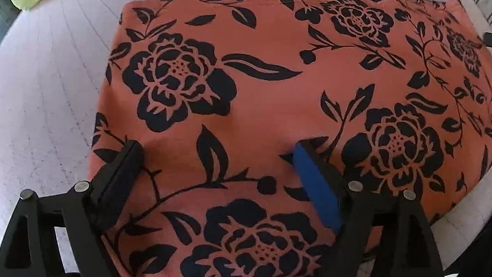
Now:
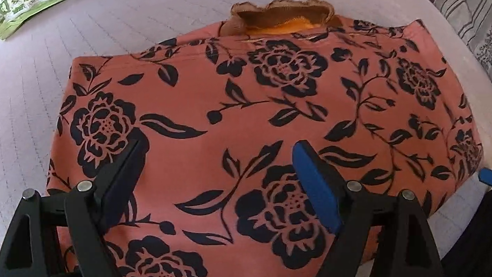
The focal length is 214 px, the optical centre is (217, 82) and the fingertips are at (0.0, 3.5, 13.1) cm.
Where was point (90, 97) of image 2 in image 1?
[151, 39]
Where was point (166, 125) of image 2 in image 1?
[256, 65]
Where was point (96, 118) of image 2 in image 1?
[163, 60]
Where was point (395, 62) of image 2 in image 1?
[444, 29]
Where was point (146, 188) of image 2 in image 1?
[238, 138]
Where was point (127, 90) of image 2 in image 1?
[199, 30]
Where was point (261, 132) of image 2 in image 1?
[354, 75]
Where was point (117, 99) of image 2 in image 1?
[189, 39]
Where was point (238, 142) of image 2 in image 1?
[333, 84]
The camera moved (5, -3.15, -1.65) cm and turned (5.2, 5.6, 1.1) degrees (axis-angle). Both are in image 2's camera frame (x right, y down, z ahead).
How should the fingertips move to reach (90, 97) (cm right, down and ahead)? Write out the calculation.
Match in image 1: (151, 39)
Lens distortion: too large to triangulate
Depth by eye ≈ 17.6 cm
Right of the camera ≈ -11.9 cm
Down from the camera ≈ 1.4 cm
Offset = (right, down, depth) - fingertips = (-11.9, 1.4, 17.6) - (0.0, 3.5, 13.1) = (-11.9, -2.1, 4.5) cm
Between the fingers? no
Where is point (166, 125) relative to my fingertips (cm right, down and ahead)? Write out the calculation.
Match in image 1: (256, 65)
Lens distortion: small
Without the rotation = (256, 65) rotated by (-5.2, -5.6, -1.1) degrees = (234, 84)
Disparity in x = 234 - 166 = 68 px
Pixels from centre = 234 - 217 = 17 px
Depth = (focal length × move right - pixels from centre × move ahead) / disparity = (214 × 5 - 17 × (-1.65)) / 68 = (1070 - (-28.05)) / 68 = 1098.05 / 68 = 16.1 cm
Right of the camera ≈ -4.0 cm
Down from the camera ≈ 3.4 cm
Offset = (right, down, depth) - fingertips = (-4.0, 3.4, 16.1) - (0.0, 3.5, 13.1) = (-4.0, -0.1, 3.0) cm
Between the fingers? no
